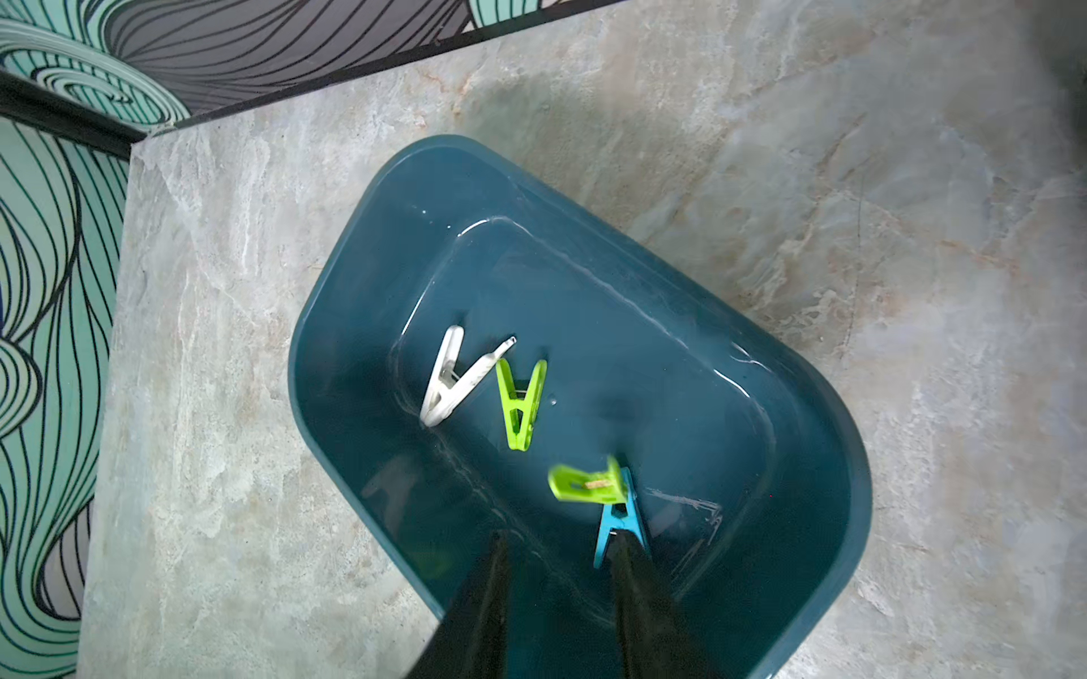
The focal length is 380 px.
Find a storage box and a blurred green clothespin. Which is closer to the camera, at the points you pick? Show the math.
Storage box: at (364, 265), depth ≈ 22.5 cm
Blurred green clothespin: at (582, 485), depth ≈ 20.1 cm
Depths: 20.1 < 22.5
Answer: blurred green clothespin
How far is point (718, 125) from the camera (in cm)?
19.6
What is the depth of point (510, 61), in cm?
24.4
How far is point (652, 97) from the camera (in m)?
0.209
